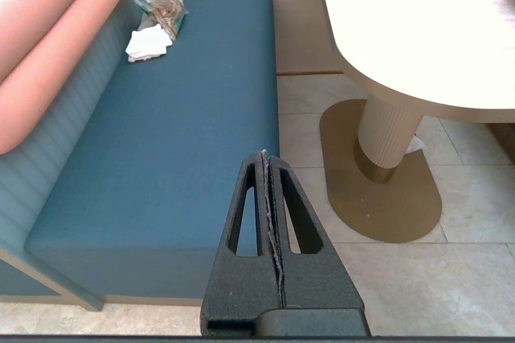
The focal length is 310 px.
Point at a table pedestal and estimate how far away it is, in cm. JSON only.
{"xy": [383, 194], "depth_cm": 106.6}
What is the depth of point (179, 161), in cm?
66.8
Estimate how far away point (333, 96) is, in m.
1.410
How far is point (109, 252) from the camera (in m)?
0.579
